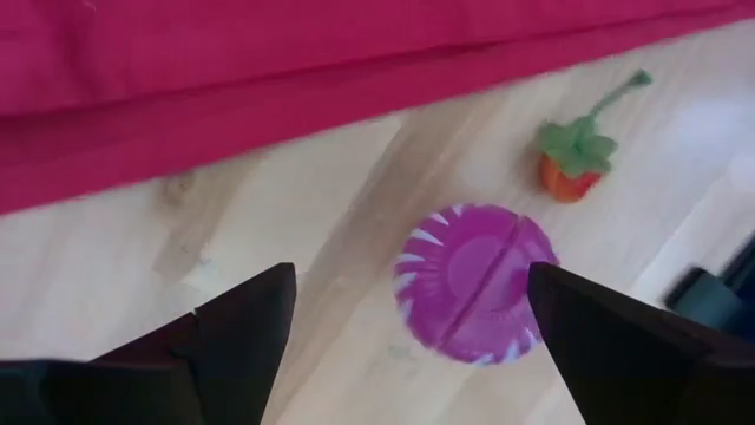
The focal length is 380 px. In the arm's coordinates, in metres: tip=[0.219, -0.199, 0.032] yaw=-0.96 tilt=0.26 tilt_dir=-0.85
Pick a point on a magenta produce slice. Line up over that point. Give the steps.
Magenta produce slice: pixel (472, 283)
Going straight down, the gripper lands at: (401, 264)
Gap right in the image ~ 0.018 m
Gap up in the image ~ -0.004 m
Image right, in the arm's axes = (cos(yaw), sin(yaw)) = (cos(-0.96), sin(-0.96)) = (0.574, -0.819)
Image up, in the arm's axes = (-sin(yaw), cos(yaw)) = (0.819, 0.574)
Move = gap right * image right + gap up * image up = 0.018 * (0.574, -0.819) + (-0.004) * (0.819, 0.574) = (0.007, -0.017) m
Goal = tip + move = (0.219, -0.199) + (0.007, -0.017) = (0.226, -0.216) m
Distance to move = sqrt(0.007**2 + (-0.017)**2) = 0.018 m
Lined up before moving (within 0.02 m)? 0.018 < 0.02, so yes
